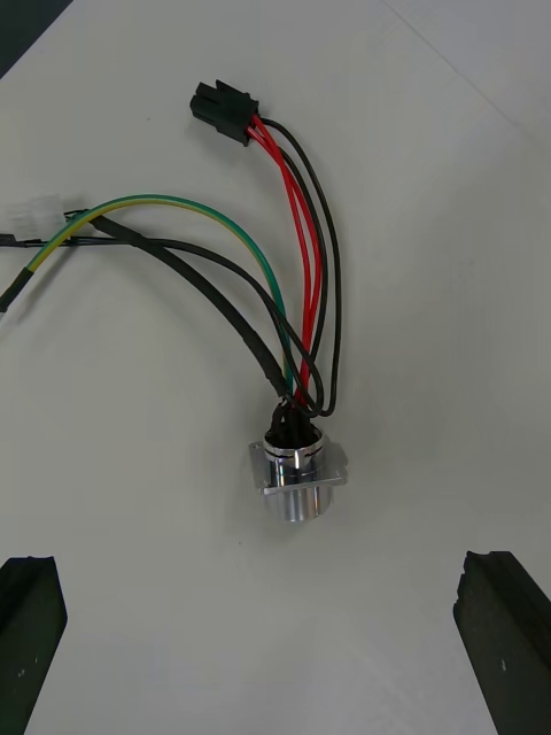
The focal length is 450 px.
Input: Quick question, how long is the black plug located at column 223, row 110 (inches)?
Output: 1.0 inches
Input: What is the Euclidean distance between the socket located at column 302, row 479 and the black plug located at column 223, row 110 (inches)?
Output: 5.6 inches
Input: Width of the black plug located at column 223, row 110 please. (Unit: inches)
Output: 0.7 inches
